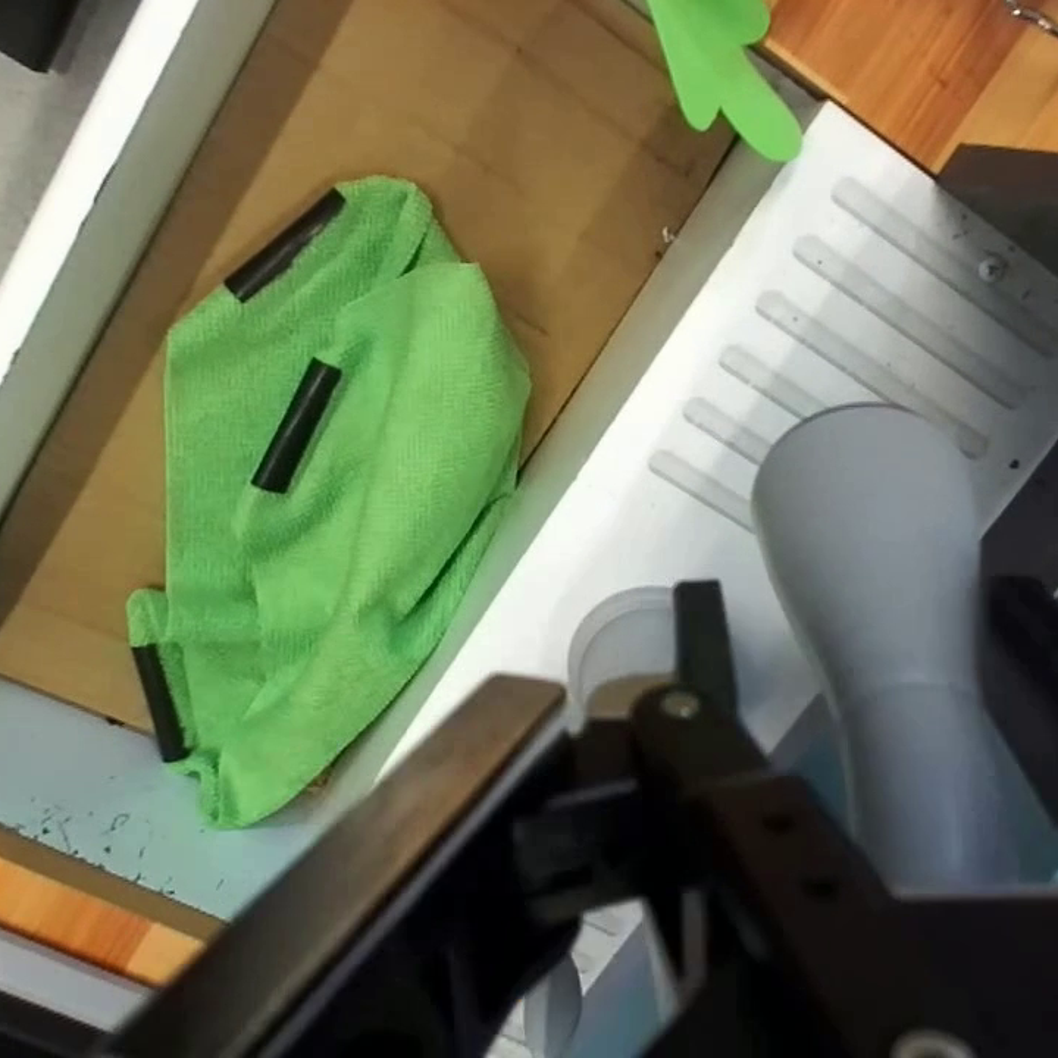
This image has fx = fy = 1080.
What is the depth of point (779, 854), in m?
0.09
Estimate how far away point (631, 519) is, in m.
0.32
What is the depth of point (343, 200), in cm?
35.7
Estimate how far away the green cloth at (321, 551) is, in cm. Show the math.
Real span ≈ 22.8 cm
Endpoints: (284, 805), (376, 177)
Apparent span = √((376 - 284)² + (805 - 177)²) = 635 px
Depth = focal length · real span / apparent span = 1080 · 22.8 / 635 = 38.8 cm
